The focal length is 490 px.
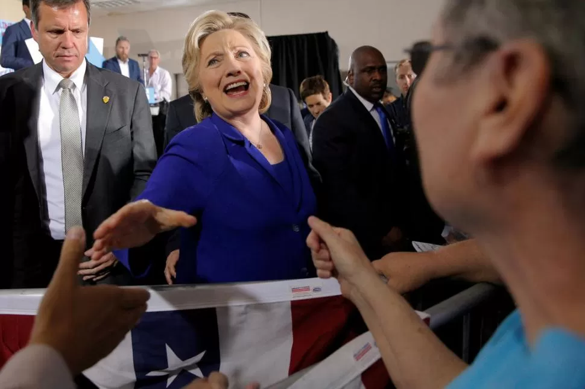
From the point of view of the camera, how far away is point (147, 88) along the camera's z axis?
6.50 metres

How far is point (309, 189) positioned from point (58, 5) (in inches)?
52.8

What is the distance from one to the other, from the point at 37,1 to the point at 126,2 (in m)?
8.81

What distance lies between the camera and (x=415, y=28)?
28.0 feet

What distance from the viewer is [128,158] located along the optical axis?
2109 millimetres

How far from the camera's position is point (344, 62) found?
920 centimetres

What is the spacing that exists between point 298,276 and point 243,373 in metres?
0.38

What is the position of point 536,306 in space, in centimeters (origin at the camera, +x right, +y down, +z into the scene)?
(24, 11, 48)

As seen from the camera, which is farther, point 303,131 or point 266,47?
point 303,131

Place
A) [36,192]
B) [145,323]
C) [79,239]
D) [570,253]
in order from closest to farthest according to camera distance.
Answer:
[570,253]
[79,239]
[145,323]
[36,192]

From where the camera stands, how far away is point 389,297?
89cm

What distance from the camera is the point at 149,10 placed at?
10.4 meters

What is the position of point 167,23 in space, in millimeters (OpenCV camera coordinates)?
(-2621, -3611, 10312)

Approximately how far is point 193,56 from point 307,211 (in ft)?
1.99

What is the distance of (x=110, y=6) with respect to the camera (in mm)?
10102

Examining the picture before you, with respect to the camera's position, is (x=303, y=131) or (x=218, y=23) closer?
(x=218, y=23)

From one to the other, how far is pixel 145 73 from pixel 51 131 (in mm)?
7498

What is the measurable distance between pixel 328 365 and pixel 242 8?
962 cm

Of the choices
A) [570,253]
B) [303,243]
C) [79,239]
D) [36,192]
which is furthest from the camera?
[36,192]

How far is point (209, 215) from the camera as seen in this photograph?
1327 millimetres

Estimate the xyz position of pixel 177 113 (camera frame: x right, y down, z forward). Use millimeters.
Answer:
(-629, -442, 2670)

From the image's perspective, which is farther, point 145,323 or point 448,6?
point 145,323

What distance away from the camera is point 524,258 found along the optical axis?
46cm
